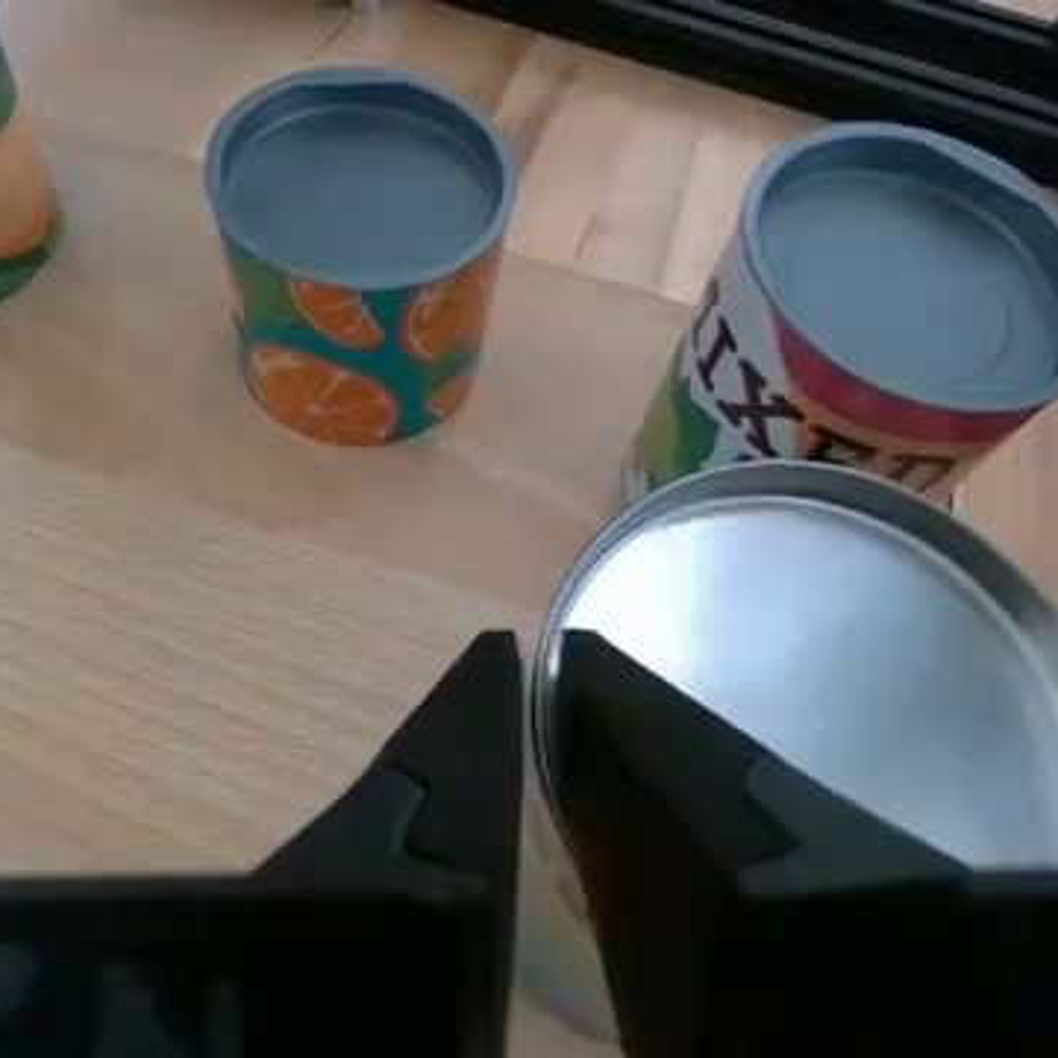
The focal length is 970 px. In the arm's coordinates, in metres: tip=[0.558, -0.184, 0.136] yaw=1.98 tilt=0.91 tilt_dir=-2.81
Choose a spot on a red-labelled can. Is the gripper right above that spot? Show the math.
Red-labelled can: at (897, 295)
Where the gripper would land: (461, 872)
Offset right in the image: about 0.067 m
Offset up in the image: about 0.082 m
Image right, in the arm's axes = (cos(yaw), sin(yaw)) = (cos(1.98), sin(1.98)) = (-0.398, 0.917)
Image up, in the arm's axes = (-sin(yaw), cos(yaw)) = (-0.917, -0.398)
Move = offset right * image right + offset up * image up = 0.067 * (-0.398, 0.917) + 0.082 * (-0.917, -0.398) = (-0.102, 0.029) m
Goal = tip + move = (0.558, -0.184) + (-0.102, 0.029) = (0.456, -0.155) m
Distance to move = sqrt((-0.102)^2 + 0.029^2) = 0.106 m
Lined up (within 0.02 m)? 0.106 >= 0.02, so no
